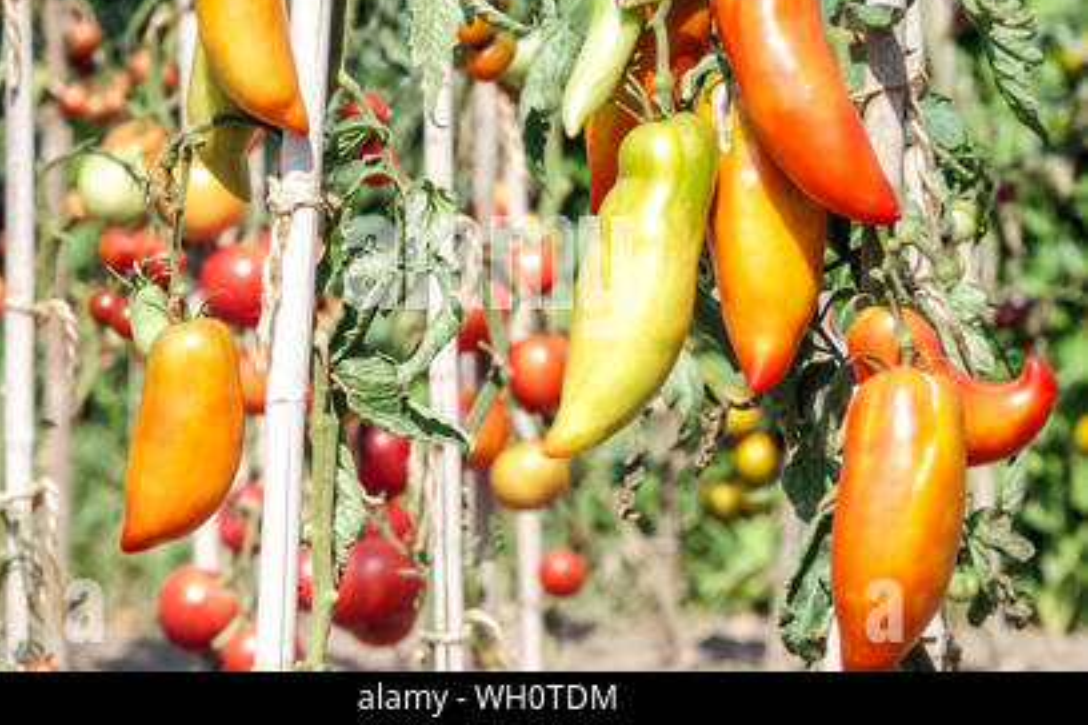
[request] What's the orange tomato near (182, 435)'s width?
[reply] 0.2 ft
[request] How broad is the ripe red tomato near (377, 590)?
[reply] 0.2 ft
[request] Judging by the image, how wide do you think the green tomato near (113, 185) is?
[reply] 0.2 ft
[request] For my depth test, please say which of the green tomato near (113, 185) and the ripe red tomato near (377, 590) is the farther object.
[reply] the green tomato
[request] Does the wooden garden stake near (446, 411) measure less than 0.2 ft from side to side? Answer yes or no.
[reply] yes
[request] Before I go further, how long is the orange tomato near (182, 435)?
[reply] 0.4 ft
